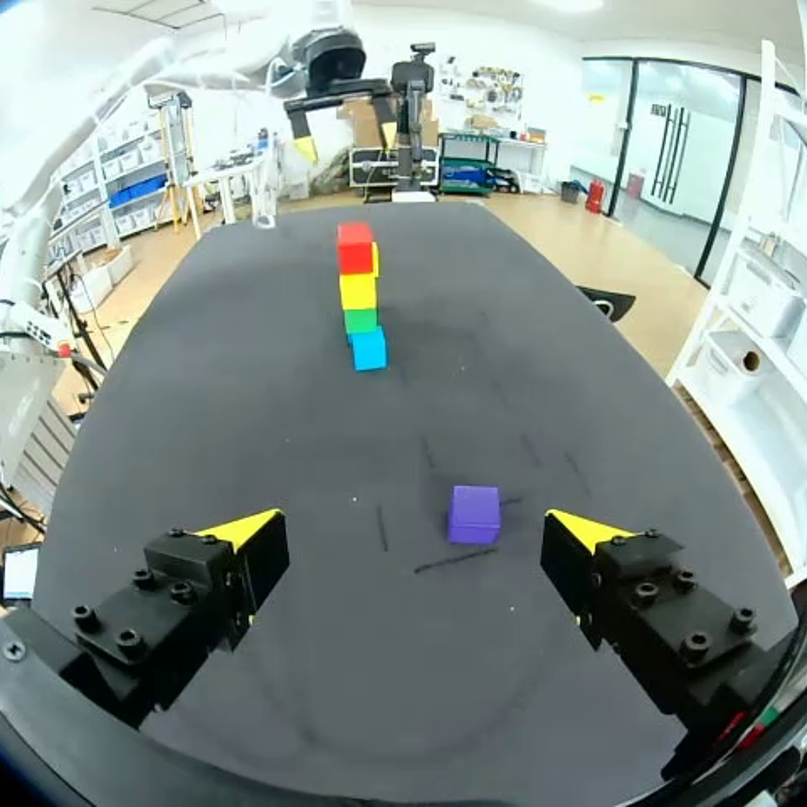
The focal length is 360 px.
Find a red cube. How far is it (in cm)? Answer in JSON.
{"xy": [355, 236], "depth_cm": 29.3}
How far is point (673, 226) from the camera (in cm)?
273.7
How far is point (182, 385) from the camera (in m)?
0.32
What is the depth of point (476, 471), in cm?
26.5
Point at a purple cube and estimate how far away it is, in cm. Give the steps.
Pixel: (474, 505)
Endpoints: (449, 515), (500, 515)
Size in pixels = 500 - 449 = 51 px
True size ≈ 3.1 cm
Depth = focal length * true size / size in pixels = 360 * 3.1 / 51 = 21.9 cm
